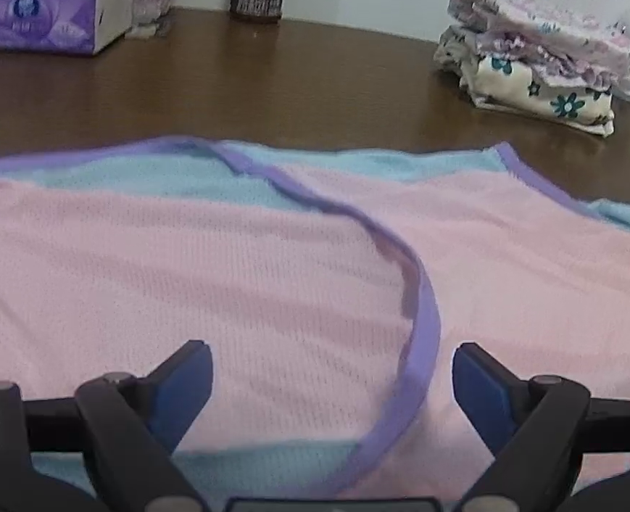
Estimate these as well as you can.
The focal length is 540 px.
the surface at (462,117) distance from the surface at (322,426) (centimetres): 34.7
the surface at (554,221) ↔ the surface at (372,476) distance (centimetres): 21.9
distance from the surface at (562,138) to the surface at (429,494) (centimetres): 39.8
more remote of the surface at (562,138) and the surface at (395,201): surface at (562,138)
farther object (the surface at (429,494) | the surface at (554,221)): surface at (554,221)
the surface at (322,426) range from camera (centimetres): 18.2
